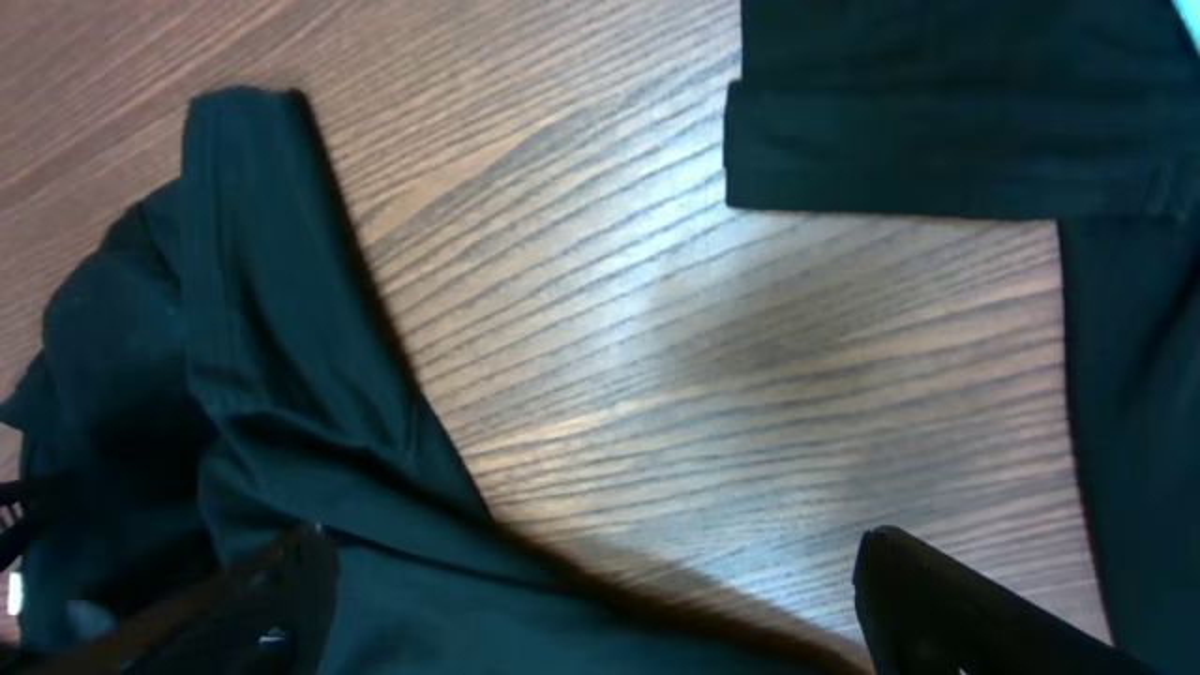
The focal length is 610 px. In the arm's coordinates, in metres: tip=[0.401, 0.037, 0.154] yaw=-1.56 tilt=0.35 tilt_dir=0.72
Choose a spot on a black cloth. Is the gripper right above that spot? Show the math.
Black cloth: at (923, 105)
Where the gripper would land: (687, 357)
Error right in the image ~ 0.079 m
Error up in the image ~ 0.094 m
Image right, in the arm's axes = (cos(yaw), sin(yaw)) = (cos(-1.56), sin(-1.56)) = (0.011, -1.000)
Image up, in the arm's axes = (-sin(yaw), cos(yaw)) = (1.000, 0.011)
Move = error right * image right + error up * image up = 0.079 * (0.011, -1.000) + 0.094 * (1.000, 0.011) = (0.095, -0.078) m
Goal = tip + move = (0.401, 0.037) + (0.095, -0.078) = (0.496, -0.041) m
Distance to move = sqrt(0.095**2 + (-0.078)**2) = 0.123 m
Lined up (within 0.02 m)? 0.123 >= 0.02, so no
